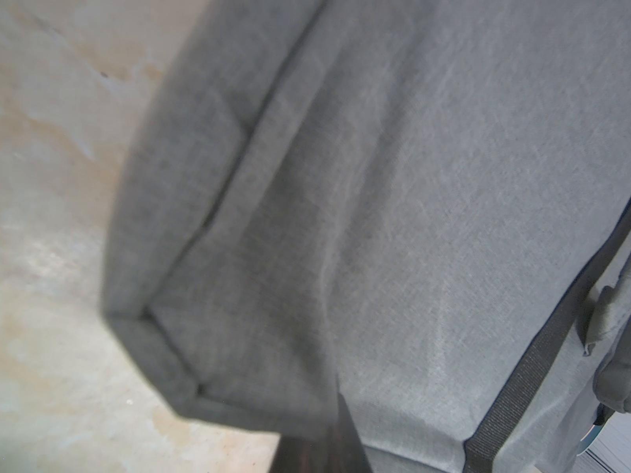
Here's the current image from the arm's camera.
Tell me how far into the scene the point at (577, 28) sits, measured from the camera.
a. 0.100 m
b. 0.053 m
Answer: a
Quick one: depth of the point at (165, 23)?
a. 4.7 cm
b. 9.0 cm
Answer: b
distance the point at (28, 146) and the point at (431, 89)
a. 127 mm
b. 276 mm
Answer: a
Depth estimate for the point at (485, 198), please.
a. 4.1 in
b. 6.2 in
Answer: a
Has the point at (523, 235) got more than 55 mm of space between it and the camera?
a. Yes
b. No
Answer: a
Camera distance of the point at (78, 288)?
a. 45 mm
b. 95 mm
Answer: b
